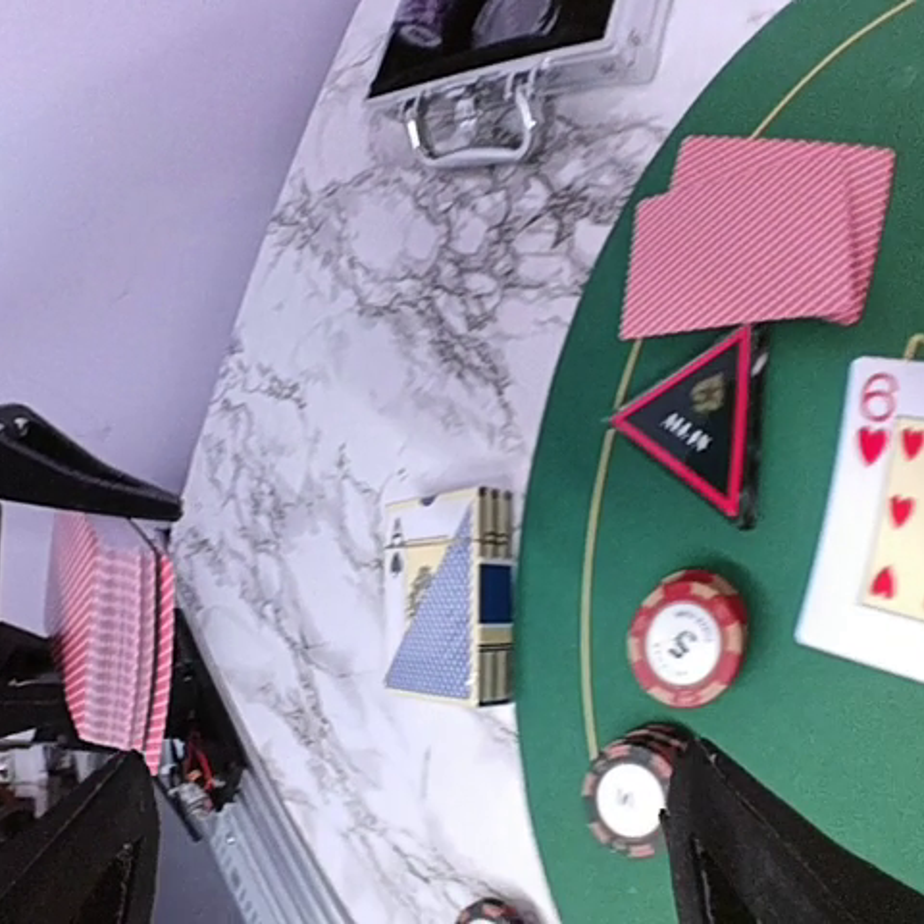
**Question:** What's the straight-line gap from fingertip to the card seen at x=921, y=549?
**Answer:** 153 mm

**Question:** What's the image-vertical offset of the black triangular marker seen at x=695, y=422 from the gripper's line in the wrist camera?
**Answer:** 9 mm up

**Question:** Does the end effector need a leftward or rightward shift to align with the black triangular marker seen at x=695, y=422?
**Answer:** right

